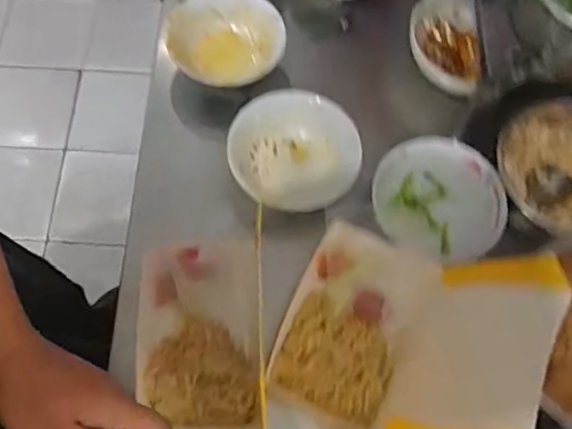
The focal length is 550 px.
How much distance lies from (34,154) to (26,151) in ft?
0.11

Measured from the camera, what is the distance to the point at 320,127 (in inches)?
27.85

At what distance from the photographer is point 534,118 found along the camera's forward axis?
2.376 feet

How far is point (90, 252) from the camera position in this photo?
4.972ft

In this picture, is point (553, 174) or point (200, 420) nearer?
point (200, 420)

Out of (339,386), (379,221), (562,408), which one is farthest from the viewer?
(379,221)

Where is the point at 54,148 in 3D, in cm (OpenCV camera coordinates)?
(-74.8, -21.3, 170.3)

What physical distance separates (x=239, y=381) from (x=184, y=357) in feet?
0.21

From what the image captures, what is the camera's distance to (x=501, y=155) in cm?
68.4

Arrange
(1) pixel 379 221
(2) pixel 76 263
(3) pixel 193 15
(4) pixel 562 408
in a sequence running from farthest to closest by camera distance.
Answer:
(2) pixel 76 263 → (3) pixel 193 15 → (1) pixel 379 221 → (4) pixel 562 408

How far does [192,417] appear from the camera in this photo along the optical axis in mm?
566

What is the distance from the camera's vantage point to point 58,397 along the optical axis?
0.39 m

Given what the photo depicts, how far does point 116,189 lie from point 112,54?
549 mm

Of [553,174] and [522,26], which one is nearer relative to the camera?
[522,26]

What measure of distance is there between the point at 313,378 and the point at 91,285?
3.152ft

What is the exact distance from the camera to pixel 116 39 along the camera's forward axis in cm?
180.4

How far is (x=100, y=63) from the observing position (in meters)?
1.80

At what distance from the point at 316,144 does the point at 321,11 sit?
0.22 m

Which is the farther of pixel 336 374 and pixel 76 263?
pixel 76 263

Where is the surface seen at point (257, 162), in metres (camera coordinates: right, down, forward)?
(-0.037, -0.066, 0.707)

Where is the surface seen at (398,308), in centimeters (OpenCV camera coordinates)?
(12.3, 10.4, 63.1)

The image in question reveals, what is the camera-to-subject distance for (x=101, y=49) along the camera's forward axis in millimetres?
1804

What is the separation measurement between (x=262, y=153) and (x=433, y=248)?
236mm
